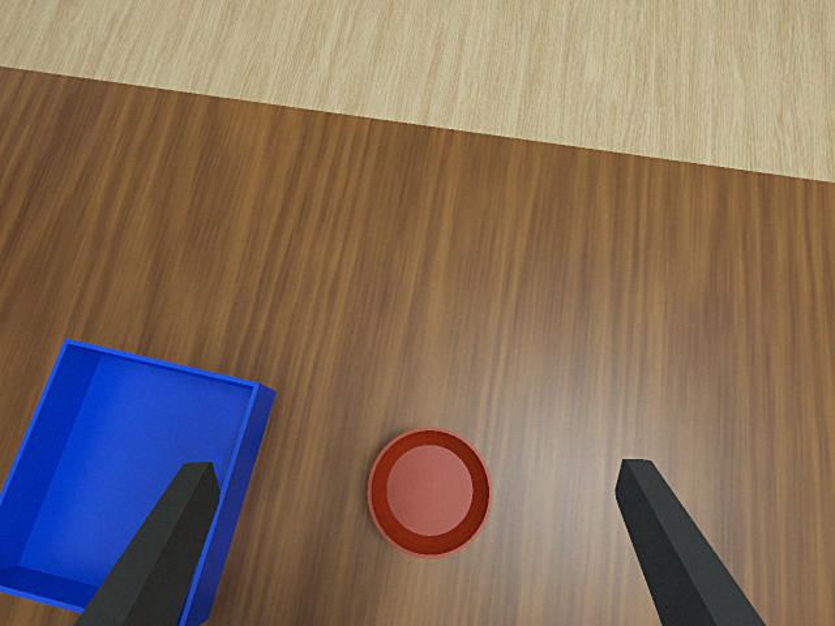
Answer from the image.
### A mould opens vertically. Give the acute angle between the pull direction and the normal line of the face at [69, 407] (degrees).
90°.

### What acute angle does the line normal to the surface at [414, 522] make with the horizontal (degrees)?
89°.

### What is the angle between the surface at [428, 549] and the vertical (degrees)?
24°.

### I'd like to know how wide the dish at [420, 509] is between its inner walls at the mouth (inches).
2.8 inches.

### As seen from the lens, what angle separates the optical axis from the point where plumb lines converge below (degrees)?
16°.

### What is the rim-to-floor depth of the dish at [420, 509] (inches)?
0.7 inches.

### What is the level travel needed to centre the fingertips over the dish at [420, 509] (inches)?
0.6 inches.

